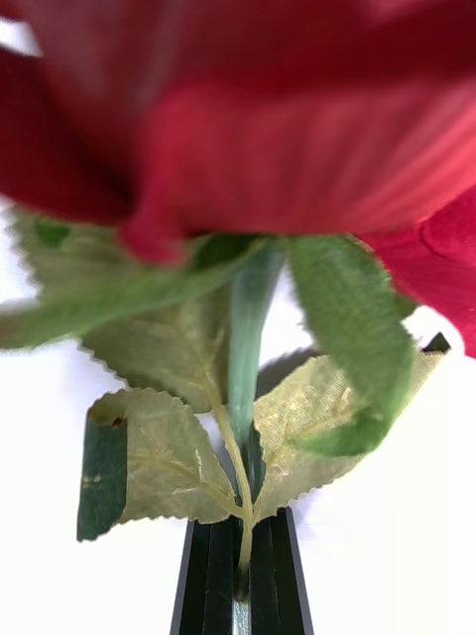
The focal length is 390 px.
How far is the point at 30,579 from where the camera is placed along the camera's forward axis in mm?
129

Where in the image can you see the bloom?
(247,119)
